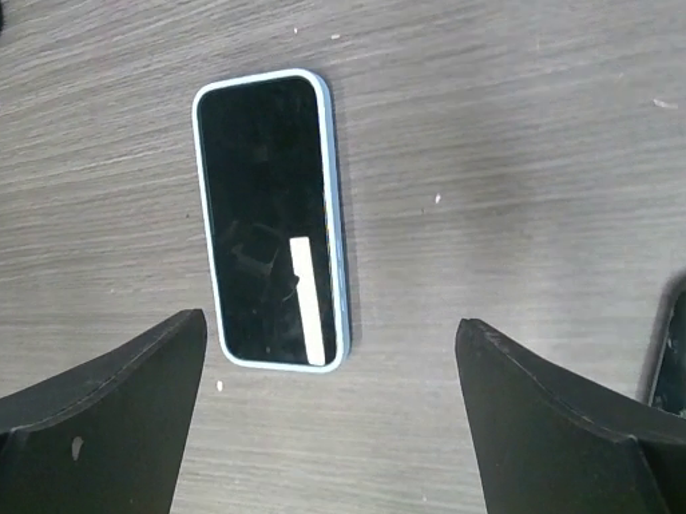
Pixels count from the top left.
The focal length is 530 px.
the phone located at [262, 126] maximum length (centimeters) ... 15.0
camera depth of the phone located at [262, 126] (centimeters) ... 26.0
